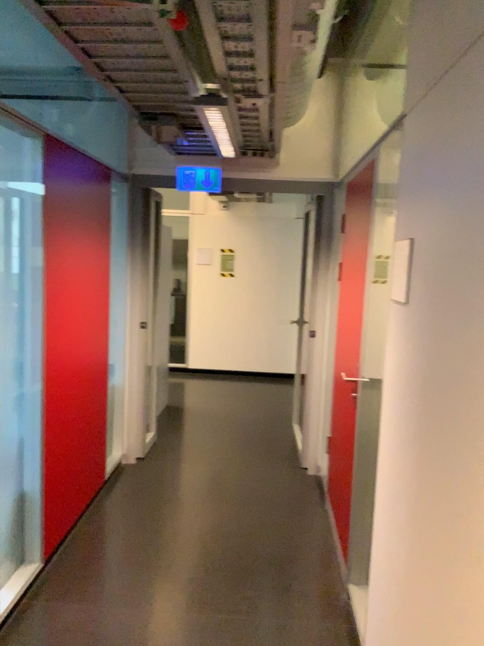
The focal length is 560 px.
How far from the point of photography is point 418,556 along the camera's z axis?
4.97ft

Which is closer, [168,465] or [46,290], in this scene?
[46,290]

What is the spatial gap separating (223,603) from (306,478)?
1577 millimetres

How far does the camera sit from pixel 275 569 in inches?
115

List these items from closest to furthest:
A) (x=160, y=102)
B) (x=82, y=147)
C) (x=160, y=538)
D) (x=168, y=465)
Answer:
(x=160, y=102)
(x=160, y=538)
(x=82, y=147)
(x=168, y=465)

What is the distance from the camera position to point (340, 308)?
370 cm

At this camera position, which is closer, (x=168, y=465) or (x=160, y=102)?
(x=160, y=102)

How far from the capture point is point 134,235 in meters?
4.05

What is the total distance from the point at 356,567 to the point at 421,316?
1538 millimetres

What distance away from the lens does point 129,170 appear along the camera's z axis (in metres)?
4.05

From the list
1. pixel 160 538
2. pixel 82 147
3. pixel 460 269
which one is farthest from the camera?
pixel 82 147

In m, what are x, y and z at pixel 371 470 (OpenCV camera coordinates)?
(0.60, 0.68, 2.57)

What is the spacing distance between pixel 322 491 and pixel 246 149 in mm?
2144

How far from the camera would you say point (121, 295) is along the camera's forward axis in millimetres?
3807

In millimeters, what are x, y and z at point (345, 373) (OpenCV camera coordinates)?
(606, 297, 3267)

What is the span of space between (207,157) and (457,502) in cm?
307

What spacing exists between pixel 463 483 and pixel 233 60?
155 cm

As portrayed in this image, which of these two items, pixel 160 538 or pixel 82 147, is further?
pixel 82 147

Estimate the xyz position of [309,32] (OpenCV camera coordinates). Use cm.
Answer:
(21, -93, 177)

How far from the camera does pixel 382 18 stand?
3.07m

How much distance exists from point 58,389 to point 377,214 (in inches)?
69.8

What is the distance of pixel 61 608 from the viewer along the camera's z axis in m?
2.53

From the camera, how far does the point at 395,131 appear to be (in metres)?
2.48
